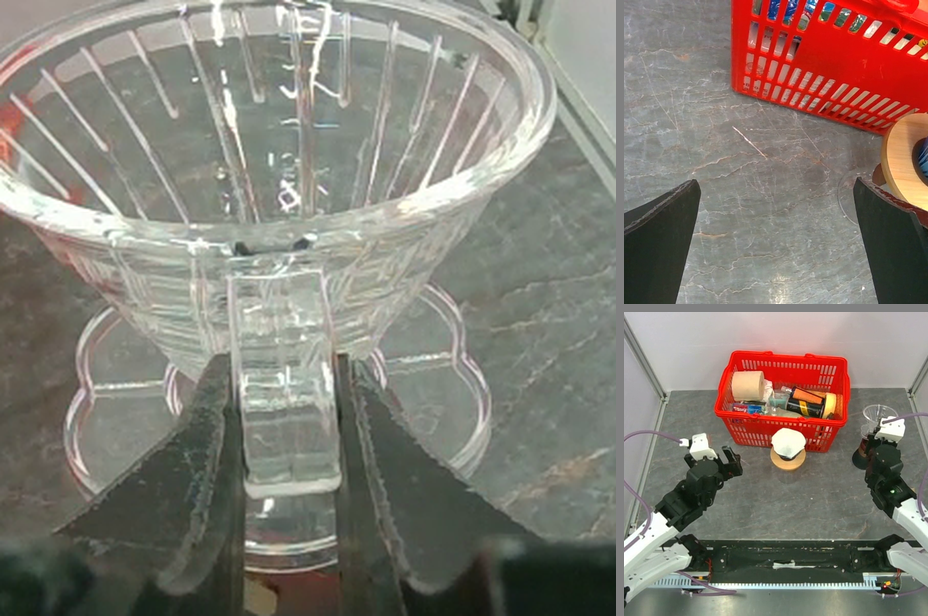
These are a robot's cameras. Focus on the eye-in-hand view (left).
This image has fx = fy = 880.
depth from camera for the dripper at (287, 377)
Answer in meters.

0.13

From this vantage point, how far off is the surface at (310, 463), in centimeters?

12

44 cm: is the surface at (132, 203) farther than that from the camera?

no

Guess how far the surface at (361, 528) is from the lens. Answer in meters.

0.08

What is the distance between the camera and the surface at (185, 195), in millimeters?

193

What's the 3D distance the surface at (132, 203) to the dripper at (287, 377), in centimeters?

7

